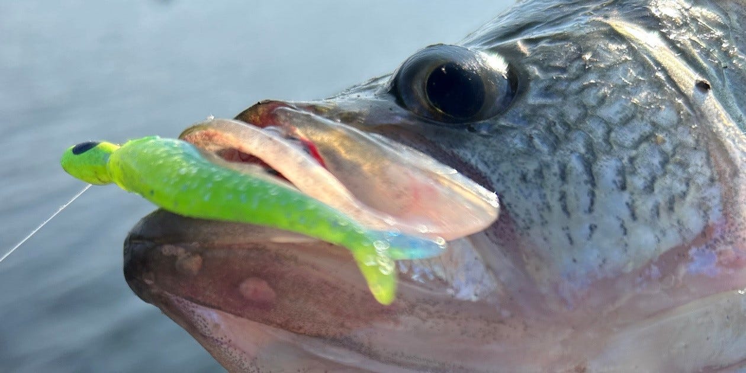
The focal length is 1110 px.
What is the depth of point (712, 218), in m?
0.184
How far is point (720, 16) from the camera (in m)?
0.217
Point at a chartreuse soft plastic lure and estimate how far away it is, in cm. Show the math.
Pixel: (240, 199)
Edge pixels: (75, 145), (439, 253)
Apparent size = sqrt((439 - 75)**2 + (253 - 145)**2) = 380 px
Physical size ~ 5.3 cm
Distance from the camera = focal length * physical size / apparent size = 1110 * 5.3 / 380 = 15.5 cm
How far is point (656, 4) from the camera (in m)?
0.215
